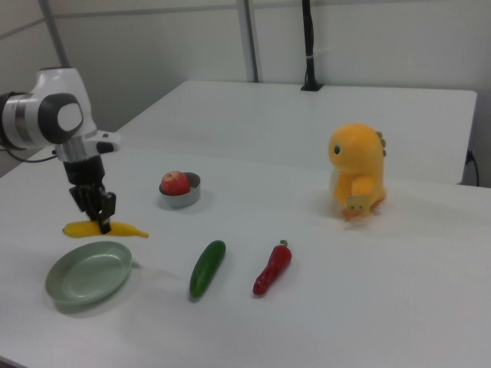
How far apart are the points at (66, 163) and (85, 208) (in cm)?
11.7
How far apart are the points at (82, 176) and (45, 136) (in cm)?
15.5
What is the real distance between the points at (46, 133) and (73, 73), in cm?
14.6
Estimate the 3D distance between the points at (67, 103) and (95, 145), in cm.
11.3
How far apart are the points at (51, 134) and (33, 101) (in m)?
0.064
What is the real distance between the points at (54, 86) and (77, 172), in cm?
18.3
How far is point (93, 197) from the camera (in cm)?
98.6
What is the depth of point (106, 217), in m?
0.988
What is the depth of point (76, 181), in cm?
95.4
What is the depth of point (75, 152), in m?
0.921
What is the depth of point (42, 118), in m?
0.800
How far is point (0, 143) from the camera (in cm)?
83.6
